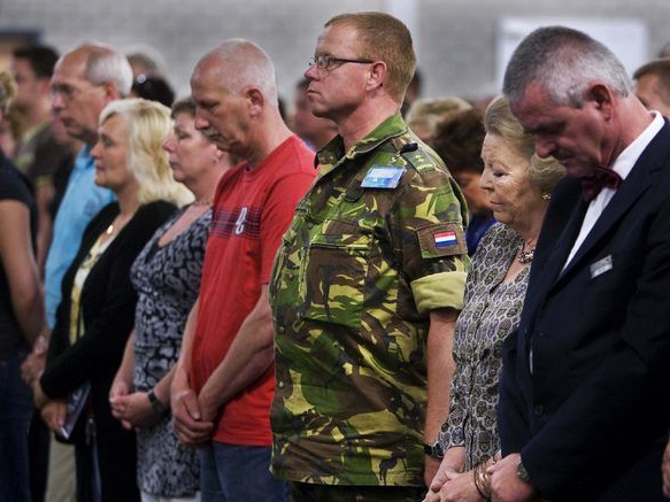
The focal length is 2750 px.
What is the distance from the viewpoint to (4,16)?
87.1 feet

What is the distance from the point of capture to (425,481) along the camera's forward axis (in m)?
7.21

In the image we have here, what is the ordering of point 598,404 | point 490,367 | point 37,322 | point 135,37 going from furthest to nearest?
point 135,37 > point 37,322 > point 490,367 > point 598,404

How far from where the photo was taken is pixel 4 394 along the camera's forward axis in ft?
38.1

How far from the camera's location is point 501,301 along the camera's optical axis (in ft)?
21.8

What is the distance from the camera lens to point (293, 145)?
8.72 m

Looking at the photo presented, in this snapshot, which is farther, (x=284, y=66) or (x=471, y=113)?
(x=284, y=66)

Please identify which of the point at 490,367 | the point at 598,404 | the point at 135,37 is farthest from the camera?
the point at 135,37

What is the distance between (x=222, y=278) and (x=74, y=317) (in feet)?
6.57

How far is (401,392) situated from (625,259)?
5.91 feet

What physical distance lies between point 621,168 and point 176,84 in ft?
67.8

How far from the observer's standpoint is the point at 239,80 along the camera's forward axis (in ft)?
28.7

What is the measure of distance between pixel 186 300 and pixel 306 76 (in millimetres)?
2006

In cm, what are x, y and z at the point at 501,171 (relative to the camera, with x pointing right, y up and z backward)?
(41, 20, -682)

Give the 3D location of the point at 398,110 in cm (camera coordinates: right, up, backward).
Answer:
(18, 39, -765)

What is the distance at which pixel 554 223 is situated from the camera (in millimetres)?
6246

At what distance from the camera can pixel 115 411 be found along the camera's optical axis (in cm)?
963

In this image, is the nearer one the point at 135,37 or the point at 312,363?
the point at 312,363

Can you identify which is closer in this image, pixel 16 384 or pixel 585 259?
pixel 585 259

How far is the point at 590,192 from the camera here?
19.6 feet

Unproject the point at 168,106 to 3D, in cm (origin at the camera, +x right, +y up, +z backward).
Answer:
(-74, 64, -1221)

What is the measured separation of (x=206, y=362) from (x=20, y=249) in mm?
2958

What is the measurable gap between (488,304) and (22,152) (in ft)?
35.1
